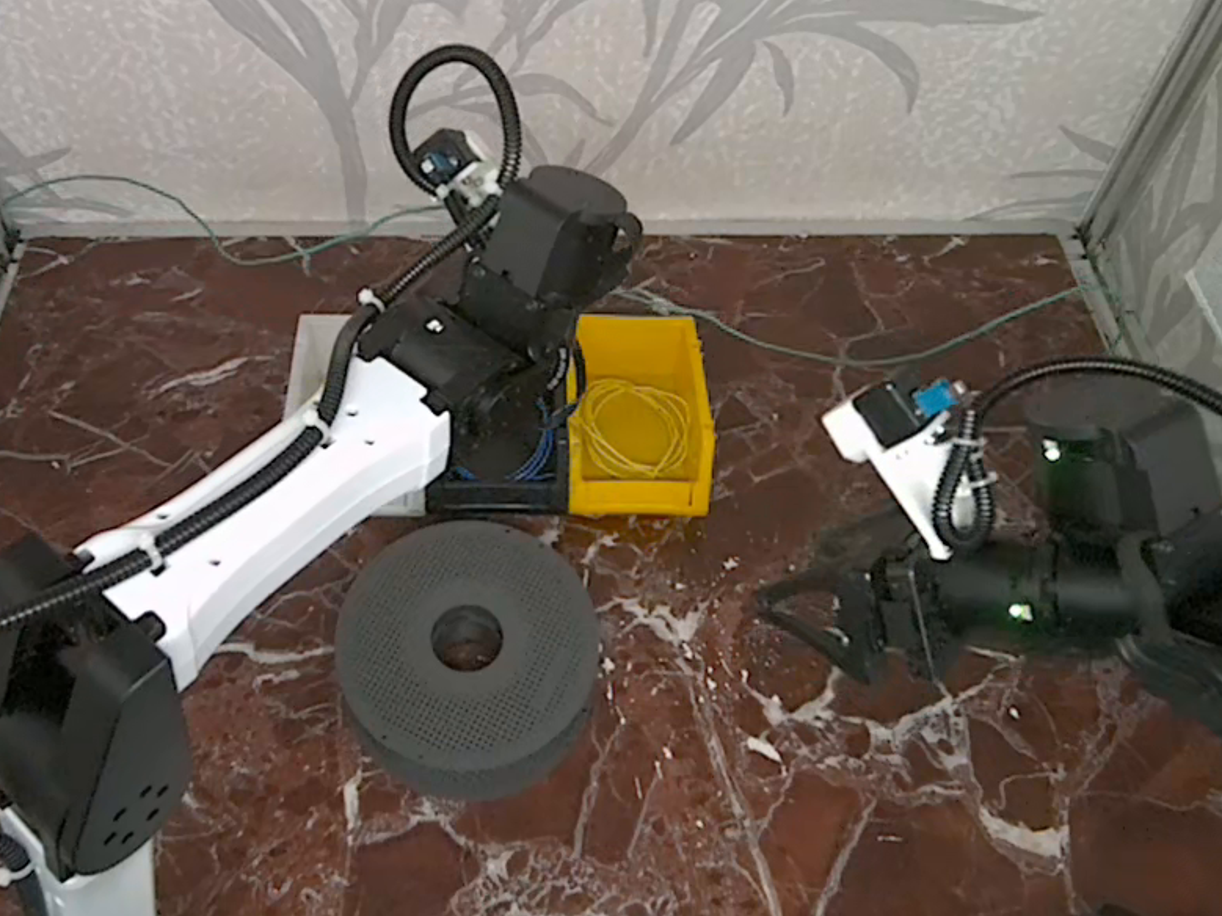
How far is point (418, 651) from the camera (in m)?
0.871
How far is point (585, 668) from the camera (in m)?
0.861
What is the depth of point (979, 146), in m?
1.216
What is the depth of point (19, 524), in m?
1.017
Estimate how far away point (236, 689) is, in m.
0.918
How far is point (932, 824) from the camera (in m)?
0.851
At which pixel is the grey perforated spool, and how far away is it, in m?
(468, 654), 0.931 m
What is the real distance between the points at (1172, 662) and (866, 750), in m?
0.456
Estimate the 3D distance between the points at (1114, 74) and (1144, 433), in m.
0.789
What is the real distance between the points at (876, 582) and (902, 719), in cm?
40.5
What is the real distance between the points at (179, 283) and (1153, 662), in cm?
95.6
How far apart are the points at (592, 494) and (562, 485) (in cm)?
3.1
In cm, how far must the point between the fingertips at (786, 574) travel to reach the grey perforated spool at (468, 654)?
34.7
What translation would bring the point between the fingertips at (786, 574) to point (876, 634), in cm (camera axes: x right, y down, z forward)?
2.1, 1.0, -9.5
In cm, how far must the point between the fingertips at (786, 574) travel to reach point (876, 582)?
10.4
